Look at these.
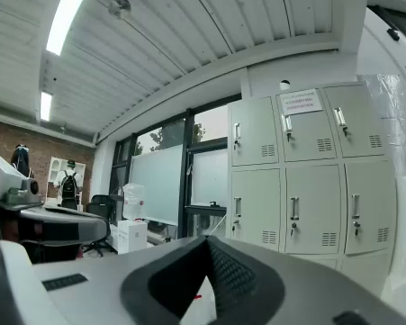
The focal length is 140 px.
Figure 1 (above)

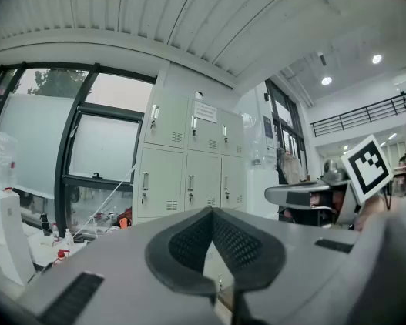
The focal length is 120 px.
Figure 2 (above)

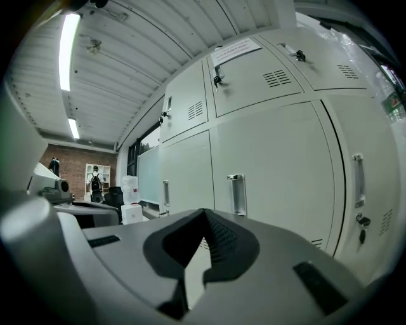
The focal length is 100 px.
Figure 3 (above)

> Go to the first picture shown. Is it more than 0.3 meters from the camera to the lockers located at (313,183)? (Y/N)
Y.
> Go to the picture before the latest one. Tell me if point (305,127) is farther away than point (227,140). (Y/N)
Y.
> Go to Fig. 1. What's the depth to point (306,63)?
1.06 meters.
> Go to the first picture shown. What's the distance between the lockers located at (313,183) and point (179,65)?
2.05 meters.
